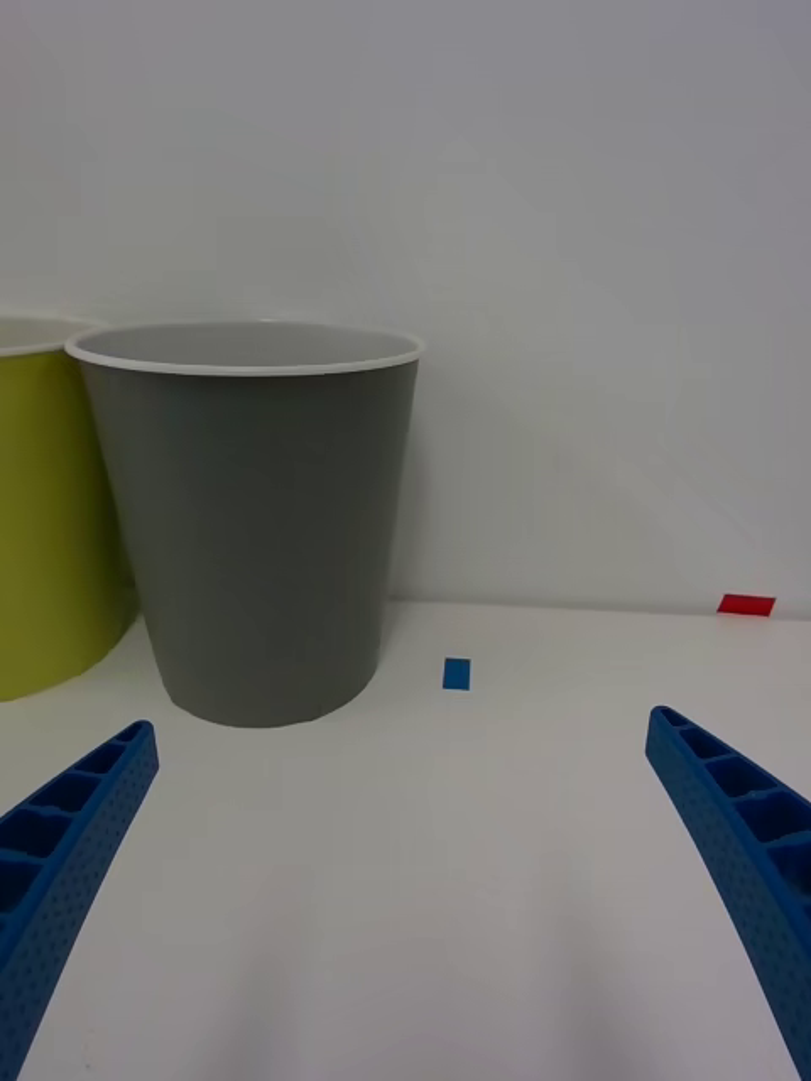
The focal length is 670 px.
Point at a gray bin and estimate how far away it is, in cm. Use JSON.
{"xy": [257, 509], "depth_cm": 34.3}
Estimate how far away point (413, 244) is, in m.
0.453
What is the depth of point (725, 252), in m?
0.439
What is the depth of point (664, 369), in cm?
47.7
